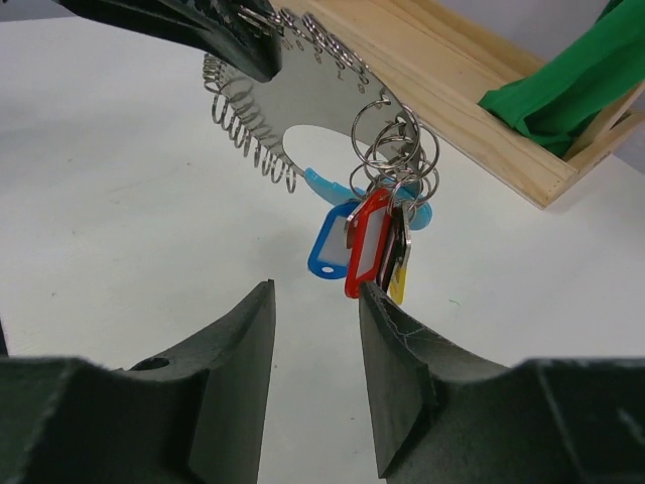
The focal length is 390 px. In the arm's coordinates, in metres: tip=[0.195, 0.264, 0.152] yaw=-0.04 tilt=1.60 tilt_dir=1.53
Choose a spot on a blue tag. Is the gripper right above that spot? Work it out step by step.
Blue tag: at (332, 254)
Going straight down, the gripper lands at: (281, 410)
Error right in the image ≈ 0.009 m
Error up in the image ≈ 0.028 m
Image right, in the arm's axes = (cos(yaw), sin(yaw)) = (cos(-0.04), sin(-0.04)) = (0.999, -0.040)
Image up, in the arm's axes = (-sin(yaw), cos(yaw)) = (0.040, 0.999)
Move = error right × image right + error up × image up = 0.009 × (0.999, -0.040) + 0.028 × (0.040, 0.999) = (0.010, 0.028) m
Goal = tip + move = (0.195, 0.264) + (0.010, 0.028) = (0.205, 0.292) m
Distance to move = √(0.010² + 0.028²) = 0.030 m
Lined up (within 0.02 m)? 0.030 ≥ 0.02, so no
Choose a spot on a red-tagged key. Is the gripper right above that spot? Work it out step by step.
Red-tagged key: at (367, 242)
Going straight down, the gripper lands at: (281, 410)
Error right in the image ≈ 0.017 m
Error up in the image ≈ 0.013 m
Image right, in the arm's axes = (cos(yaw), sin(yaw)) = (cos(-0.04), sin(-0.04)) = (0.999, -0.040)
Image up, in the arm's axes = (-sin(yaw), cos(yaw)) = (0.040, 0.999)
Move = error right × image right + error up × image up = 0.017 × (0.999, -0.040) + 0.013 × (0.040, 0.999) = (0.018, 0.012) m
Goal = tip + move = (0.195, 0.264) + (0.018, 0.012) = (0.213, 0.276) m
Distance to move = √(0.018² + 0.012²) = 0.022 m
Lined up (within 0.02 m)? 0.022 ≥ 0.02, so no
